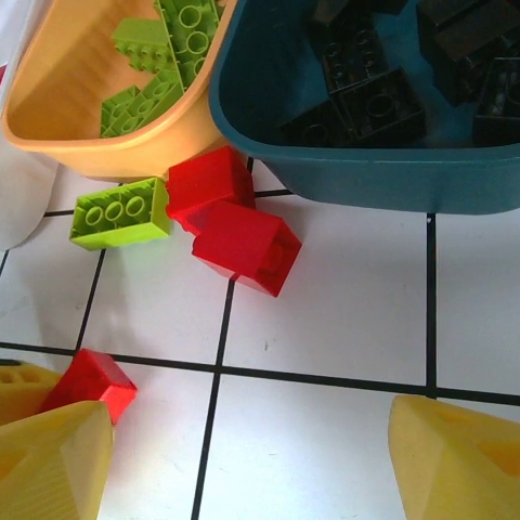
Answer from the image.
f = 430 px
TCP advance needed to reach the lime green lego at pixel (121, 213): 18 centimeters
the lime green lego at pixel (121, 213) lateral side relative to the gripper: Left
